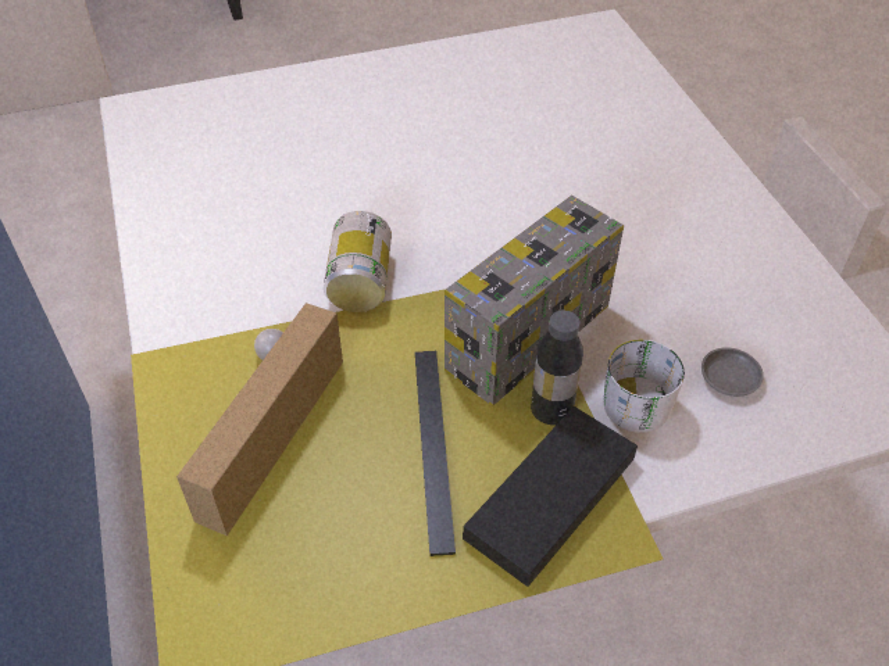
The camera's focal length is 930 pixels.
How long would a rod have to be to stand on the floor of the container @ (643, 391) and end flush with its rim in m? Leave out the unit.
0.06
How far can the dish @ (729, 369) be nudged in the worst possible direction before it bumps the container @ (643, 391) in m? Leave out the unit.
0.05
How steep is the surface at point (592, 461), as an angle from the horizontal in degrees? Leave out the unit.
0
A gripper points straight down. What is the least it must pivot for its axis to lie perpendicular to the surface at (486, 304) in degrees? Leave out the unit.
0
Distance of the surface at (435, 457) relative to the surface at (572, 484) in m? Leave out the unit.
0.15
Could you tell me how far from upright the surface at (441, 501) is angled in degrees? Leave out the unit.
90
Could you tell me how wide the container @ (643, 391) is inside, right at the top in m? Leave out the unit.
0.08
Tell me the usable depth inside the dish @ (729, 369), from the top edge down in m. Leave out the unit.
0.01
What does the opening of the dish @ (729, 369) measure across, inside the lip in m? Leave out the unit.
0.06
